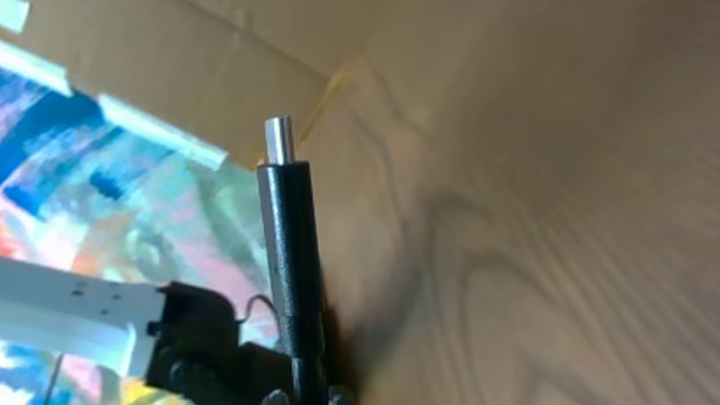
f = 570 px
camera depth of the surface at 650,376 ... 26.6 centimeters
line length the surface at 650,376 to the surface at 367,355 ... 25.6 centimeters
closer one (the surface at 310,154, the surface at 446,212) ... The surface at 446,212
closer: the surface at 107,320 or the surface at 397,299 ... The surface at 107,320
